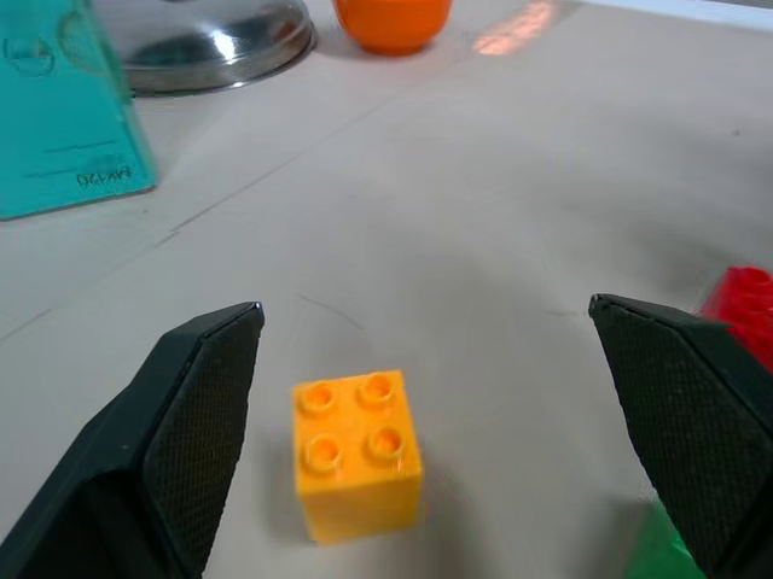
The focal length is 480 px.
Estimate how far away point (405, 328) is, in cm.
19.4
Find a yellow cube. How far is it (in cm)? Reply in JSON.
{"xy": [358, 454], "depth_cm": 11.9}
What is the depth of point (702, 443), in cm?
6.7
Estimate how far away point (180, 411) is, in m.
0.064
